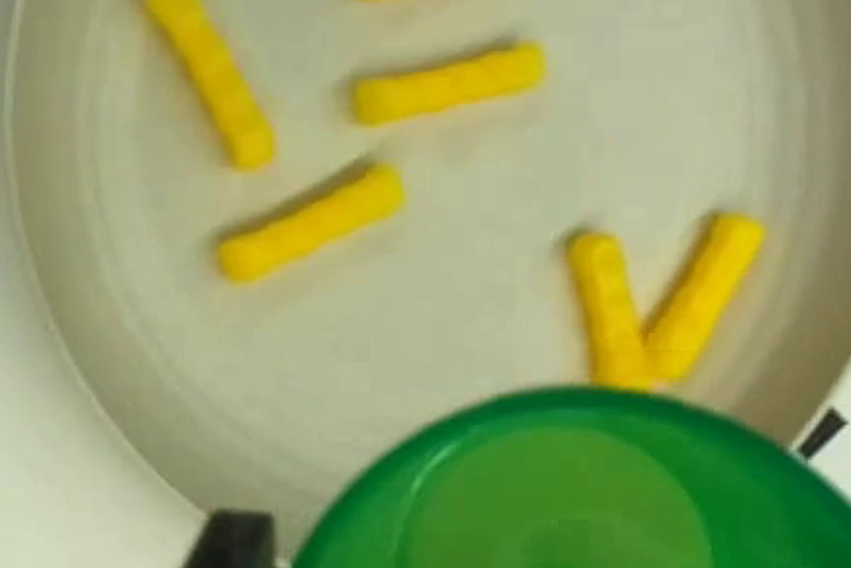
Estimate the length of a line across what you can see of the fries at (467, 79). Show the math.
Actual size: about 5.4 cm
Endpoints: (353, 106), (544, 62)
Size in the image = sqrt((544 - 353)^2 + (106 - 62)^2) = 196 px
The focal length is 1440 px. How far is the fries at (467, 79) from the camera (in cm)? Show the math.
Depth = focal length * actual size / size in the image = 1440 * 5.4 / 196 = 39.7 cm
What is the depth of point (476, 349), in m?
0.41
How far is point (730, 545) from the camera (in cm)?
14.3
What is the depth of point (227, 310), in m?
0.39
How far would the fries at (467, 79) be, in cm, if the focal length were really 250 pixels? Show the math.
Depth = focal length * actual size / size in the image = 250 * 5.4 / 196 = 6.9 cm
